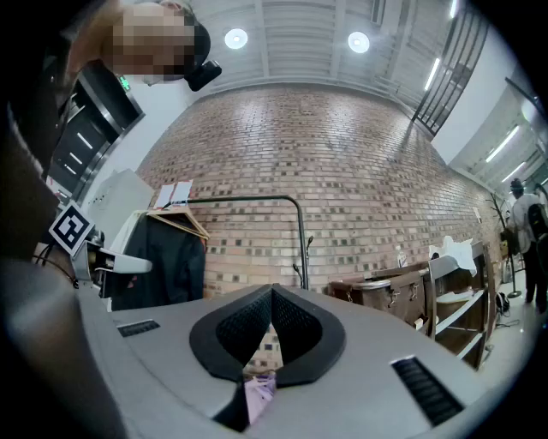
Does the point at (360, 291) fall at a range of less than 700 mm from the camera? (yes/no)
Yes.
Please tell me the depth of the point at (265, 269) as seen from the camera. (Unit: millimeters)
804 mm.
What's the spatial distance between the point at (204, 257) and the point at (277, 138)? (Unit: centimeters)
141.2 cm.
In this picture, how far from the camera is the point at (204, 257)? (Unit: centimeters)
81.2 cm.
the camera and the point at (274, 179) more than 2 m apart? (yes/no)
No.
